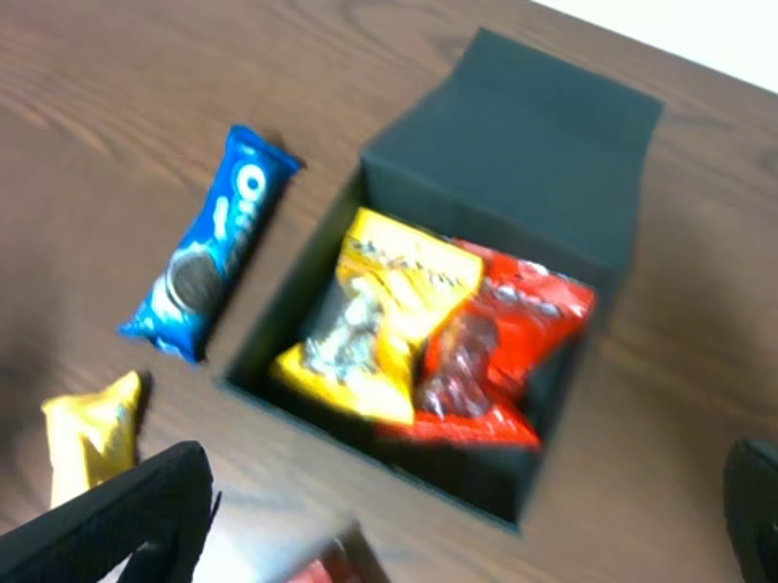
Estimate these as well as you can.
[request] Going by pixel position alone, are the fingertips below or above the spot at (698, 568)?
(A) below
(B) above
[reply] (B) above
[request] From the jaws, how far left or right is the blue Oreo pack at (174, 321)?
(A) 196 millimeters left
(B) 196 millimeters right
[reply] (A) 196 millimeters left
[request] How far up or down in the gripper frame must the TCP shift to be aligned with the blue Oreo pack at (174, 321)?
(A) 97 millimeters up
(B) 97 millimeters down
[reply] (B) 97 millimeters down
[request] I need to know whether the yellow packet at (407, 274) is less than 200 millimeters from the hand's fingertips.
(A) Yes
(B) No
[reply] (B) No
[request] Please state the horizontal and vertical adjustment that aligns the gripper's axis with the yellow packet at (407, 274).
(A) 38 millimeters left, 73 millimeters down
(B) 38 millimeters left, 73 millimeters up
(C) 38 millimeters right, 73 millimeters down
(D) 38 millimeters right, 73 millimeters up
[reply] (A) 38 millimeters left, 73 millimeters down
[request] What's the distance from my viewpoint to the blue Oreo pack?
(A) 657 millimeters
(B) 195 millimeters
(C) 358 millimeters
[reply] (C) 358 millimeters
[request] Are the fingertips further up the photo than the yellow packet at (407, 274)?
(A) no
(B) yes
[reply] (A) no
